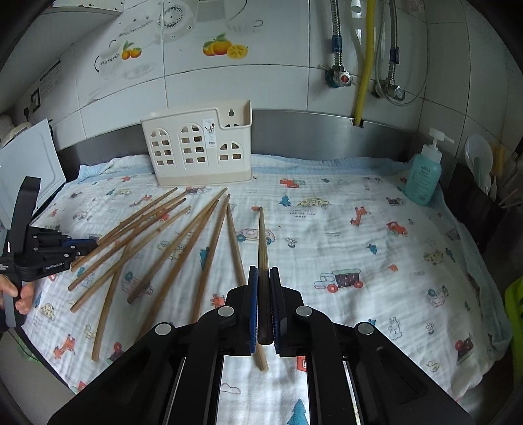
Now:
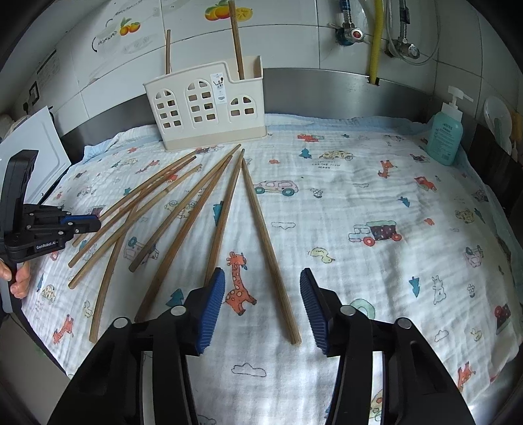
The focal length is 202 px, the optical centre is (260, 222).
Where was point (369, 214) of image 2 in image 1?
[336, 263]
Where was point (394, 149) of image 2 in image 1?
[371, 193]
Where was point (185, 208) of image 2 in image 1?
[175, 250]
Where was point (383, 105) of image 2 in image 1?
[367, 144]
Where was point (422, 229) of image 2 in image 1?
[384, 276]
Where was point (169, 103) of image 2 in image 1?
[163, 142]
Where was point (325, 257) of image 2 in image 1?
hidden
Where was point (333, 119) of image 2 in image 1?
[316, 160]
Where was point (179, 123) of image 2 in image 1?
[171, 162]
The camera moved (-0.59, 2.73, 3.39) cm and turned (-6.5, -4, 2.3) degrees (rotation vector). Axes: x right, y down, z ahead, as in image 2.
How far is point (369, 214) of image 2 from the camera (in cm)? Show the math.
Match in image 1: (336, 263)
Lens distortion: too large to triangulate
Depth: about 18.5 cm
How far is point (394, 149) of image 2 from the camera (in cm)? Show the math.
Match in image 1: (371, 193)
Lens distortion: too large to triangulate
Depth: about 27.8 cm
